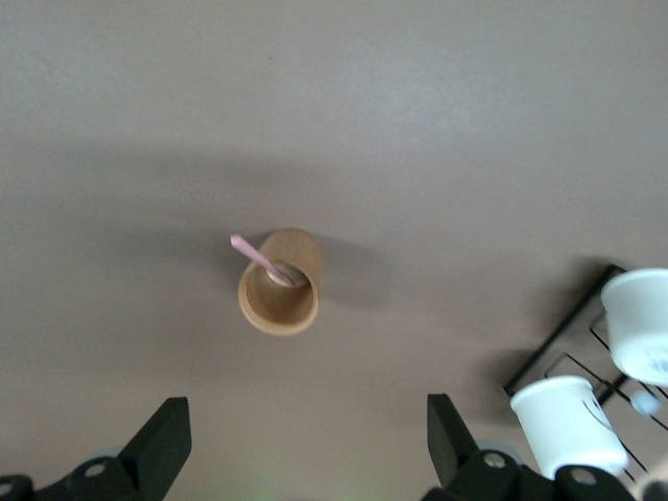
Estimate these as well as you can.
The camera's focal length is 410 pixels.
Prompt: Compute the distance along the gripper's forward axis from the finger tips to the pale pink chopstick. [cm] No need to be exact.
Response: 17 centimeters

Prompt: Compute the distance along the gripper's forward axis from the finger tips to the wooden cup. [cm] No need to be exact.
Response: 28 centimeters

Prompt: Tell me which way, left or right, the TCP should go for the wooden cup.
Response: left

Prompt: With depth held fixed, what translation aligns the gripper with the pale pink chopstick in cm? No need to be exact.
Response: left: 7 centimeters, then up: 5 centimeters

